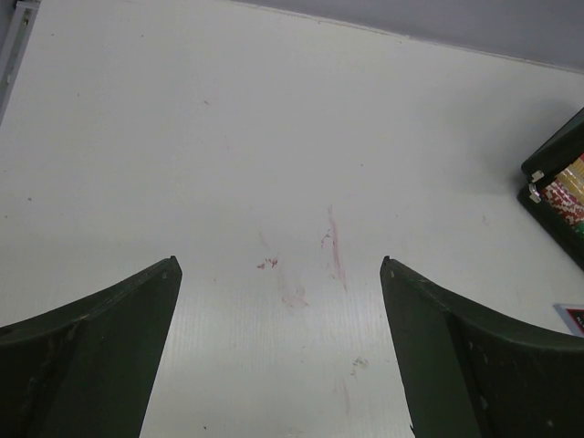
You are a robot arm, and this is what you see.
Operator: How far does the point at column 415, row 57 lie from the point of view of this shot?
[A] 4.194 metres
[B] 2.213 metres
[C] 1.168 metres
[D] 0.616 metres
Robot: D
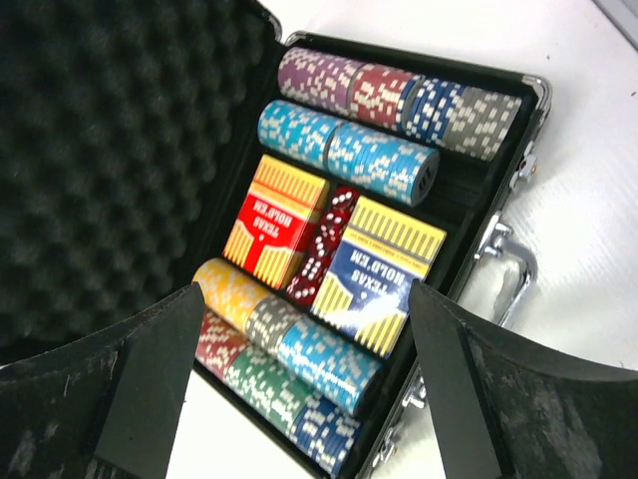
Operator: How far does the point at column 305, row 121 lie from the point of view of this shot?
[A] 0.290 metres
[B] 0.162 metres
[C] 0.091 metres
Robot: A
